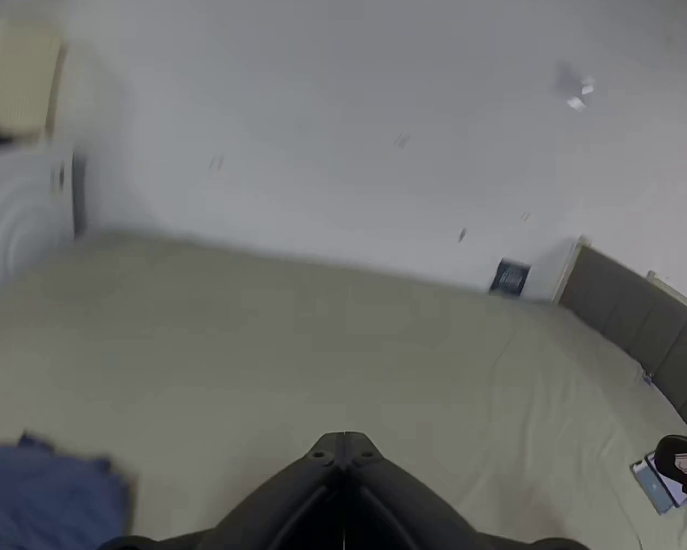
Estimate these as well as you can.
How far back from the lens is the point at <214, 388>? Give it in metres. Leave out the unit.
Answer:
0.492
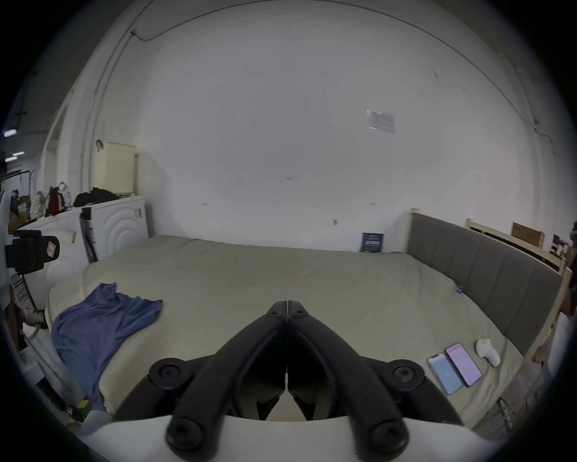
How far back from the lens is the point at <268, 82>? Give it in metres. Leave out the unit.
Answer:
0.972
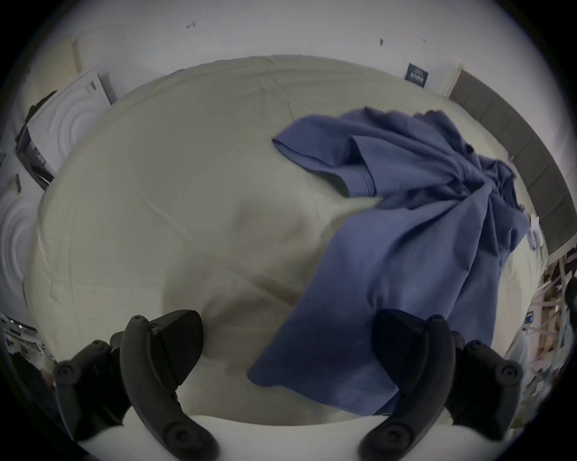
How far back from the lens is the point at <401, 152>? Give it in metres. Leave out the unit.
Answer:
0.121
